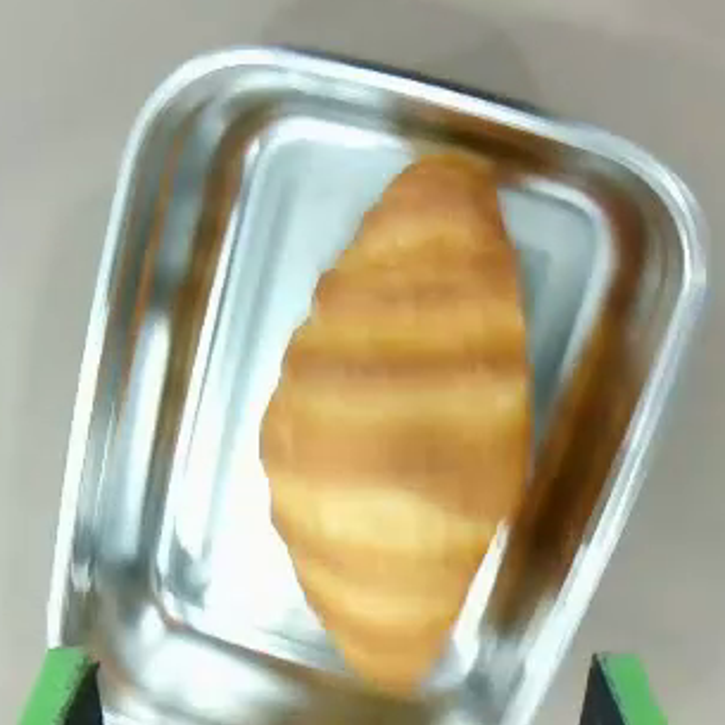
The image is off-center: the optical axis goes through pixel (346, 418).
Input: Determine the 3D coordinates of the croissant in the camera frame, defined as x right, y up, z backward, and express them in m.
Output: (0.012, -0.005, -0.196)
